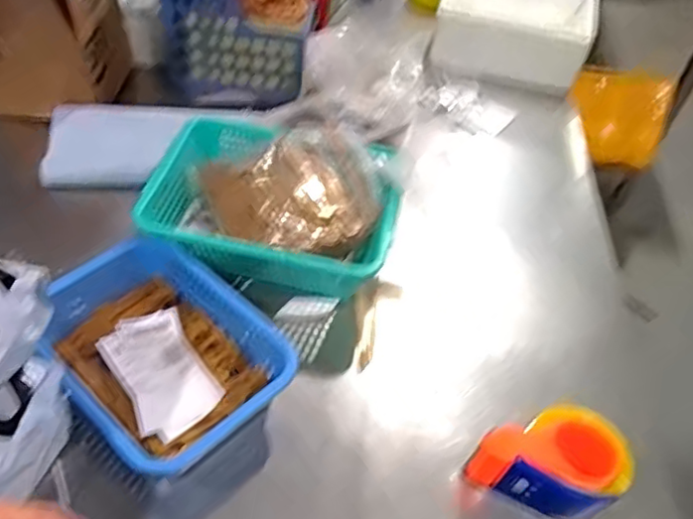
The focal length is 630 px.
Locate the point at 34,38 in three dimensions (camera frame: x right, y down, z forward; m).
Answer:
(-0.507, -0.353, 1.034)

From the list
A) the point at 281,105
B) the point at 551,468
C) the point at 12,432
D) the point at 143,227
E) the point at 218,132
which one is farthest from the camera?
the point at 281,105

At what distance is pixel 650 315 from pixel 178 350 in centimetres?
144.9

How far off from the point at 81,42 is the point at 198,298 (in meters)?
0.498

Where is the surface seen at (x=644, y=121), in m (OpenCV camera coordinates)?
(0.766, -0.347, 1.755)

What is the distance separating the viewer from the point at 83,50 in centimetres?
104.2

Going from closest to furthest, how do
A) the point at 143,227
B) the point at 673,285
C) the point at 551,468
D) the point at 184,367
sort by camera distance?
1. the point at 551,468
2. the point at 184,367
3. the point at 143,227
4. the point at 673,285

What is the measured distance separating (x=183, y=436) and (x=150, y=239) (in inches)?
10.98

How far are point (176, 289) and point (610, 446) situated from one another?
0.568m

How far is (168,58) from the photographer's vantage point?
121.2 cm

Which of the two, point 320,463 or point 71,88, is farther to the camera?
point 71,88

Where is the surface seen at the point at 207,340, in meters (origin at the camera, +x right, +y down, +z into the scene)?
(-0.178, 0.105, 0.787)

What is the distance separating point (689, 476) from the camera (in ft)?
4.750

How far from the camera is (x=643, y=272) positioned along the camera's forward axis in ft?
6.444

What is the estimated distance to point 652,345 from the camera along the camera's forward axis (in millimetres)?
1777

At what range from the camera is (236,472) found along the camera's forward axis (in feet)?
2.386

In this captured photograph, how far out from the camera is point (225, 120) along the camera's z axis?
1019 mm

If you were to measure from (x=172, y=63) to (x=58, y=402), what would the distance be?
2.468ft

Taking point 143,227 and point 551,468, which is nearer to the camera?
point 551,468

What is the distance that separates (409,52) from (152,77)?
50.9 cm

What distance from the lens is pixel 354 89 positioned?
45.30 inches

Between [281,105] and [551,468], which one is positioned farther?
[281,105]

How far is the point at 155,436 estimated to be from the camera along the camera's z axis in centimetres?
70.0
